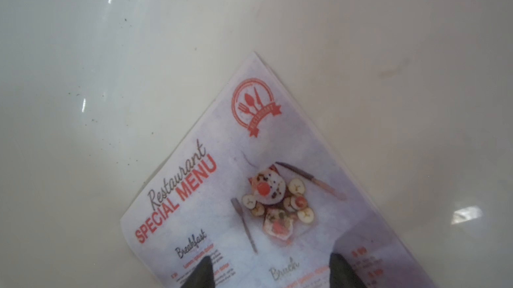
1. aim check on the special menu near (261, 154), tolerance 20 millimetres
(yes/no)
no
